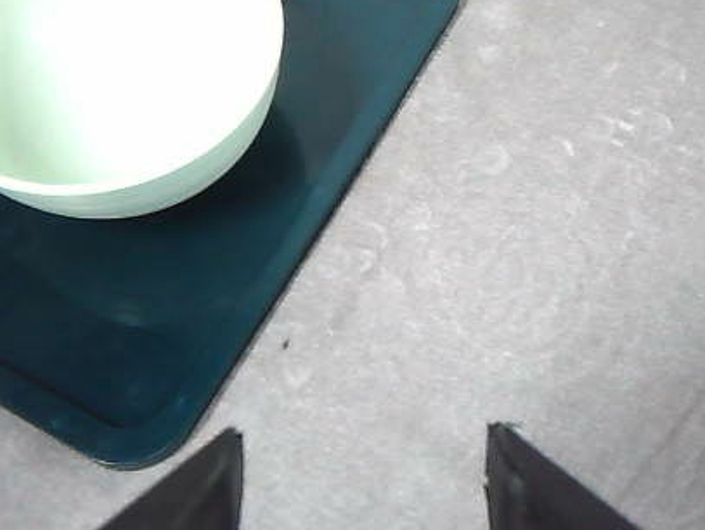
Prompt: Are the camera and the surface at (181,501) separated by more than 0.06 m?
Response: Yep.

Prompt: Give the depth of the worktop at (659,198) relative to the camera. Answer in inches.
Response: 12.5

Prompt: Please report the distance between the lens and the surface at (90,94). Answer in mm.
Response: 332

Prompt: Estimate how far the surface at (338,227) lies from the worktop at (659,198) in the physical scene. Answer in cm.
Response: 13.0

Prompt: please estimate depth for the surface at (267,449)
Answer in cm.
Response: 27.9

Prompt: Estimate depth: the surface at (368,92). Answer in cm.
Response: 34.0

